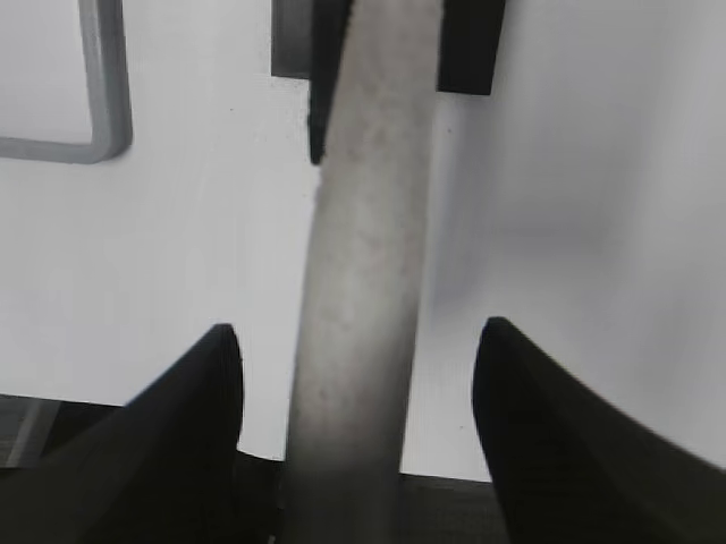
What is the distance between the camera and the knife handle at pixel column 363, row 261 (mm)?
77mm
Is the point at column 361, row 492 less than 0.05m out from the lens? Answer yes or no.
no
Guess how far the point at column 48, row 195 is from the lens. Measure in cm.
23cm
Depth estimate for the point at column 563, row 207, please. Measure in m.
0.22m
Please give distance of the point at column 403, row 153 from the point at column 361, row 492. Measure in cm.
5cm
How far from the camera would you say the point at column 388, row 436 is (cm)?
8cm
